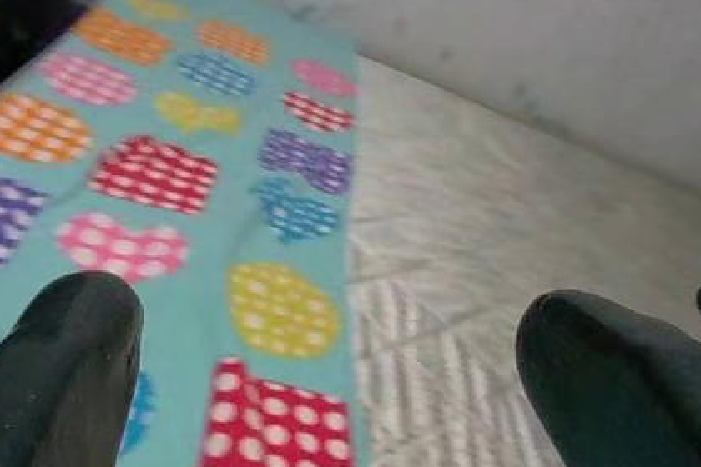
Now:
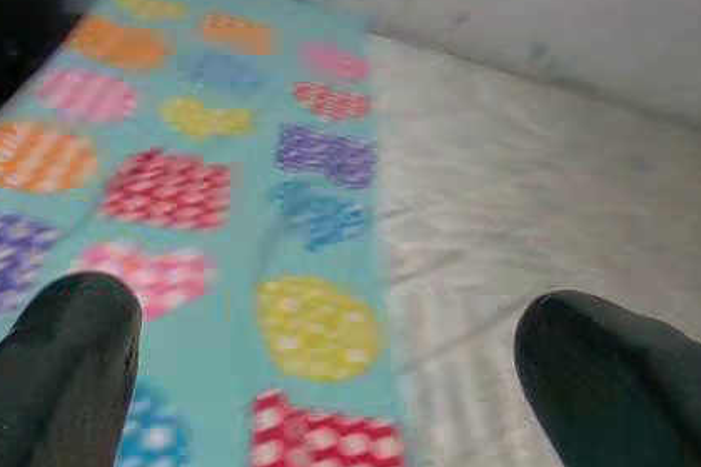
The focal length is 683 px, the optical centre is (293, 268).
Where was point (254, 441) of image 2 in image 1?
[213, 400]
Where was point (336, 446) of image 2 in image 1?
[287, 414]
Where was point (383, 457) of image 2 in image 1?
[330, 430]
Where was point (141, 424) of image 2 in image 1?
hidden
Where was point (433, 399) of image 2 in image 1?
[382, 385]
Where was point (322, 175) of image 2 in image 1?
[302, 178]
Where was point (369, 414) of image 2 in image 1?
[322, 391]
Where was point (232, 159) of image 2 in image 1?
[219, 153]
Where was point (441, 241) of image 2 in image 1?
[406, 249]
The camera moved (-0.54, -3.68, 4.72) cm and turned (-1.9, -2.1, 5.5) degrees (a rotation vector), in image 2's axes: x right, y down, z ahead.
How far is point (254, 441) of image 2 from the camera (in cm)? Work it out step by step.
Match in image 1: (213, 400)
Lens distortion: small
Corrected for the turn = (213, 400) rotated by (1.9, 2.1, -5.5) degrees = (250, 382)
Shift in y = 382 - 441 = -59 px
Pixels from centre = 382 - 268 = 114 px
Depth = (focal length * move down - pixels from centre * move ahead) / shift = (683 * (-3.68) - 114 * 4.72) / (-59) = (-2513.44 - 538.08) / (-59) = -3051.52 / (-59) = 51.7 cm
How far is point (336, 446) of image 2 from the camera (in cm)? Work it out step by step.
Match in image 1: (287, 414)
Lens distortion: small
Corrected for the turn = (287, 414) rotated by (1.9, 2.1, -5.5) degrees = (325, 389)
Shift in y = 389 - 446 = -57 px
Pixels from centre = 389 - 268 = 121 px
Depth = (focal length * move down - pixels from centre * move ahead) / shift = (683 * (-3.68) - 121 * 4.72) / (-57) = (-2513.44 - 571.12) / (-57) = -3084.56 / (-57) = 54.1 cm
